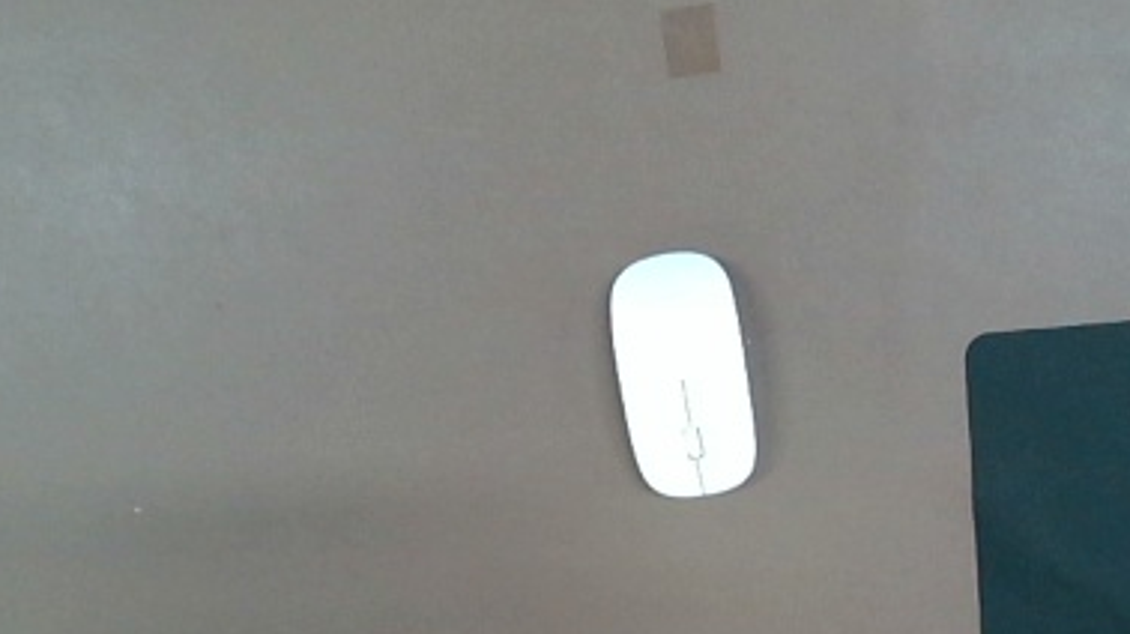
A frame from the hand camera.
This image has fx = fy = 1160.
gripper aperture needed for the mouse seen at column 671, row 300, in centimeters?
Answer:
I'd say 5.9 cm.
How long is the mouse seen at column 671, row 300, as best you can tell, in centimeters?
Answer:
Around 11.3 cm long.
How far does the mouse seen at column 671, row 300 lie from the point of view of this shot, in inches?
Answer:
Depth: 20.8 in.
